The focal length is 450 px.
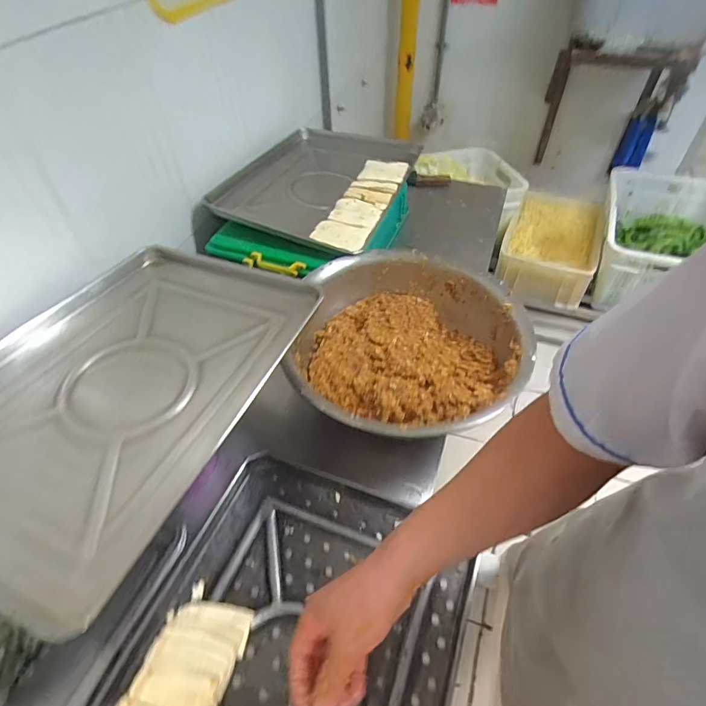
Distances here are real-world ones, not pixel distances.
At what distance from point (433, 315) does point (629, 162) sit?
2.066 metres

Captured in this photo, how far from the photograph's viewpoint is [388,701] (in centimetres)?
58.3

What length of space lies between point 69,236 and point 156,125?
1.072ft

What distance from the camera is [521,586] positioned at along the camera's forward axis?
2.091ft

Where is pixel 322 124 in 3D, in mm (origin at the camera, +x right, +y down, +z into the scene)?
(-112, -843, 1664)

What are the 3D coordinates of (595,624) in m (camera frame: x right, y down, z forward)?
(0.209, 0.234, 0.388)

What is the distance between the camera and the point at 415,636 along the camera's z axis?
62.8 centimetres

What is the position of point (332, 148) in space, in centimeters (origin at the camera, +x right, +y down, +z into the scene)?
(-6.3, -61.3, 135.4)

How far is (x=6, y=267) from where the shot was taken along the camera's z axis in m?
0.742

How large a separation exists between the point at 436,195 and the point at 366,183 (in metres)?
0.311

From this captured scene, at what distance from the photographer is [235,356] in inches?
28.32

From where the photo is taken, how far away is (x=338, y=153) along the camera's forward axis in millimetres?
1375

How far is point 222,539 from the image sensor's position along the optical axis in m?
0.732

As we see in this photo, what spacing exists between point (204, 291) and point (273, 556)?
474 mm

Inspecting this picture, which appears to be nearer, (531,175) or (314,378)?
(314,378)

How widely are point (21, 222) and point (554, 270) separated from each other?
1794 millimetres

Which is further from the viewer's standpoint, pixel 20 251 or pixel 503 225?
pixel 503 225

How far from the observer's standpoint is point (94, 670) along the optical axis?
22.60 inches

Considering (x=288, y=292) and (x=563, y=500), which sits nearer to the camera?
(x=563, y=500)

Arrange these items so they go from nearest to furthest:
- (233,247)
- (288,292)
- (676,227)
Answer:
(288,292), (233,247), (676,227)

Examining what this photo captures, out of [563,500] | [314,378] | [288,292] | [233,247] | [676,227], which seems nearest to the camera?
[563,500]

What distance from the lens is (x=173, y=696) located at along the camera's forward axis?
1.830 ft

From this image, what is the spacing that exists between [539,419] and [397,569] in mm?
200
